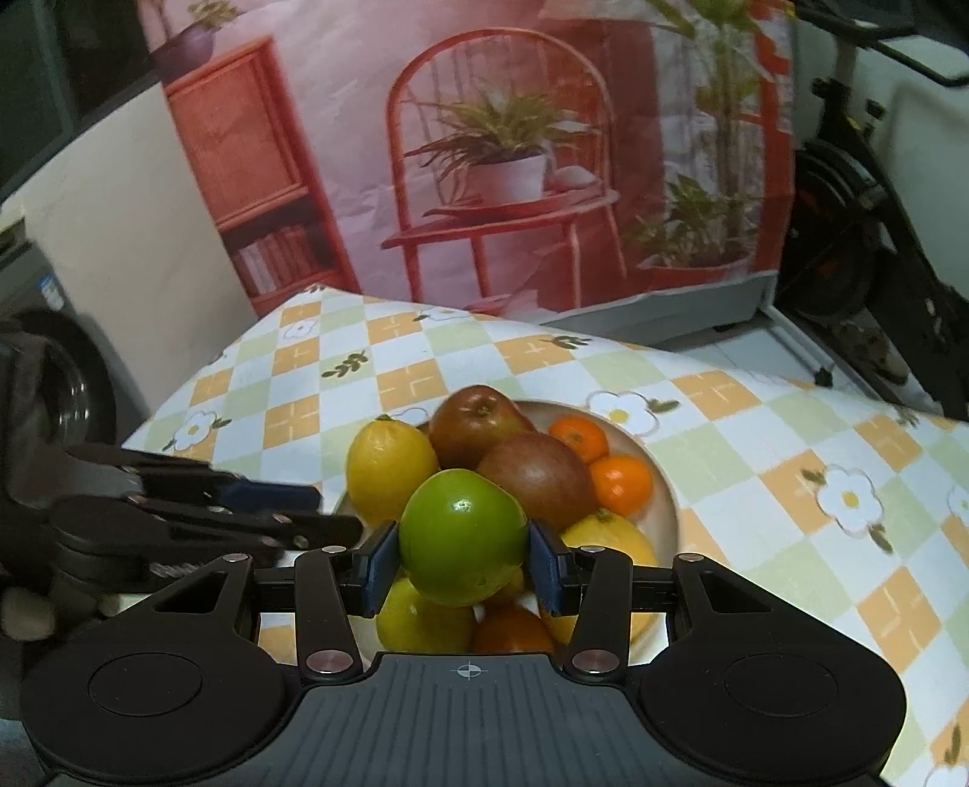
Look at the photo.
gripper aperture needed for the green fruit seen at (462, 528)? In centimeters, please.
4 cm

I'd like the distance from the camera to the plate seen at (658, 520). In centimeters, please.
23 cm

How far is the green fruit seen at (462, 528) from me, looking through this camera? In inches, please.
5 in

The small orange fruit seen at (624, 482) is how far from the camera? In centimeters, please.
23 cm

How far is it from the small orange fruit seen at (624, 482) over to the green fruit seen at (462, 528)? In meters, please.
0.14 m

